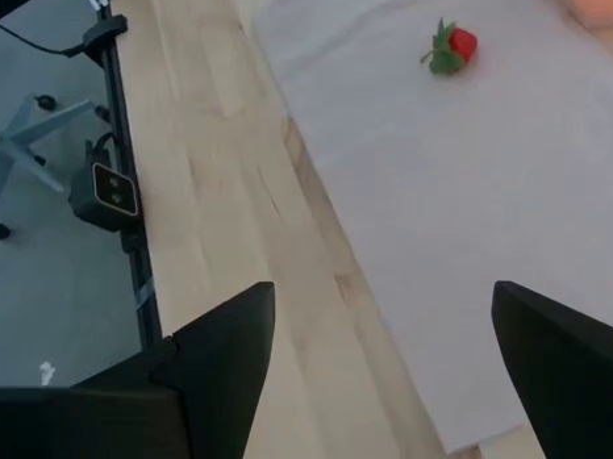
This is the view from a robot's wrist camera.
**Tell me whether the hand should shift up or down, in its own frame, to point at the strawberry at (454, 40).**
up

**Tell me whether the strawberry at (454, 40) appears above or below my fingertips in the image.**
above

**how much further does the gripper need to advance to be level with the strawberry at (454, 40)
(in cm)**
25.9 cm

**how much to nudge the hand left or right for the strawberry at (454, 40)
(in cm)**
6.8 cm right

